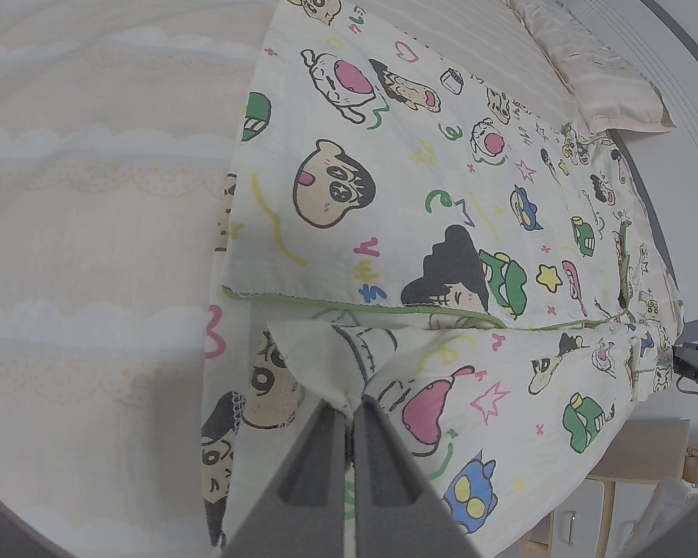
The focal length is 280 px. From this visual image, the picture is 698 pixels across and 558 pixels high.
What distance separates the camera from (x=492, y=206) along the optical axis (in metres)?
0.181

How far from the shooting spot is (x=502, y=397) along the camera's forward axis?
0.124 meters

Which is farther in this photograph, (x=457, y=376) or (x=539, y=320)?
(x=539, y=320)

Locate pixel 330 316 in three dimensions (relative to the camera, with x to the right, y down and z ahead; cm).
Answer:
(-0.8, 1.5, 11.1)

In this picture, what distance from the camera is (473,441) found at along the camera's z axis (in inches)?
4.42

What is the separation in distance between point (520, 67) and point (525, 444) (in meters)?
0.533

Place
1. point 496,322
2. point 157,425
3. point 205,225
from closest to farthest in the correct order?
point 157,425
point 205,225
point 496,322

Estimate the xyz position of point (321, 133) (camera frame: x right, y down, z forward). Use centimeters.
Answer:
(-1.4, -7.3, 13.0)

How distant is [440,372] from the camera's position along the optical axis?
0.108 metres

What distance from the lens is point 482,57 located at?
0.905 ft

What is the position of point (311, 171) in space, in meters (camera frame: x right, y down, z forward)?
(-0.017, -0.049, 0.121)

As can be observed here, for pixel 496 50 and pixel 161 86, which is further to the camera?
pixel 496 50

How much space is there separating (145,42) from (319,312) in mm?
177

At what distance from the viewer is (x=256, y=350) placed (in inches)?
3.85

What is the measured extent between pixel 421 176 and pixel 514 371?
11.4cm

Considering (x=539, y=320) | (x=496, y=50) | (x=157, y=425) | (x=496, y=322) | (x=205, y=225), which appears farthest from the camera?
(x=496, y=50)

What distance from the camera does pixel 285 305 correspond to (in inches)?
4.11

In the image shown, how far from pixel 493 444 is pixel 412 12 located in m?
0.408

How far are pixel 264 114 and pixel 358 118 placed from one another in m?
0.053

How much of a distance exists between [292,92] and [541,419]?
0.772 ft

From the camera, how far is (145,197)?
0.304 feet

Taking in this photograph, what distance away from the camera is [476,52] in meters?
0.273

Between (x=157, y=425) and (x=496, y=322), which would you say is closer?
(x=157, y=425)
